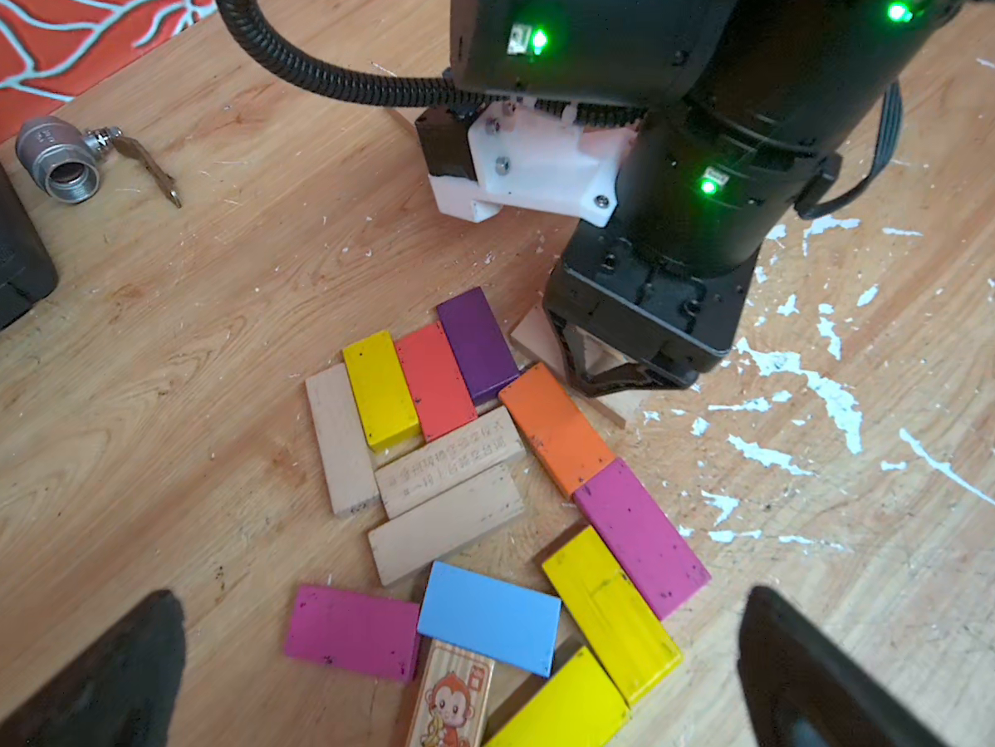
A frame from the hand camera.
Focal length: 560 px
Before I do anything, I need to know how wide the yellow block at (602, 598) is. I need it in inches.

1.2 inches

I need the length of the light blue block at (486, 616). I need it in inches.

2.3 inches

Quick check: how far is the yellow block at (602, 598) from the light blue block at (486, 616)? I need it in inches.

2.0 inches

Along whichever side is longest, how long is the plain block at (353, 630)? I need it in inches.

2.4 inches

